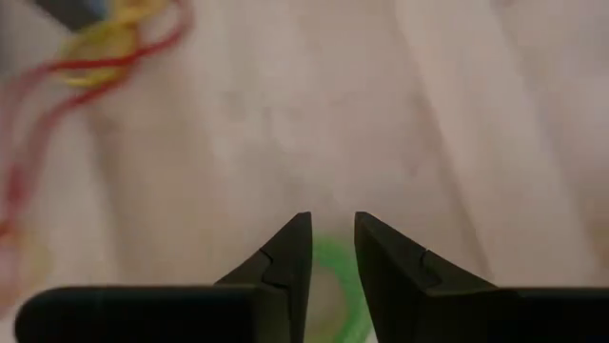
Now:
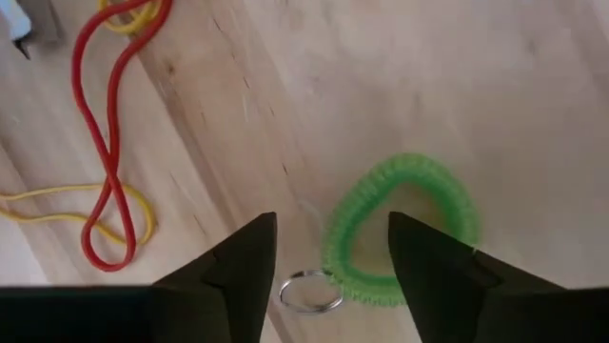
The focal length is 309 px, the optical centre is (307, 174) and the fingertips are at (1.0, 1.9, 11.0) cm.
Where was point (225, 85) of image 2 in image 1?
[164, 152]
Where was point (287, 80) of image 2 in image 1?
[221, 159]
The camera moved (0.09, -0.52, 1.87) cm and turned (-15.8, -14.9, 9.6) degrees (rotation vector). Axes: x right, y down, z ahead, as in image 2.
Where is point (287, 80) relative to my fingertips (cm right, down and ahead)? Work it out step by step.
Match in image 1: (221, 159)
Lens distortion: small
Corrected for the turn = (221, 159) rotated by (15.8, 14.9, -9.6) degrees = (293, 81)
Shift in x = 293 - 287 = 6 px, too small to triangulate
Depth by eye ≈ 11.1 cm
Right of the camera = (x - centre x) · depth / focal length = (287 - 307) · 11.1 / 309 = -0.7 cm
Down from the camera = (y - centre y) · depth / focal length = (80 - 174) · 11.1 / 309 = -3.4 cm
Offset = (right, down, depth) - fingertips = (-0.7, -3.4, 11.1) - (1.0, 1.9, 11.0) = (-1.7, -5.3, 0.1) cm
Between the fingers? no
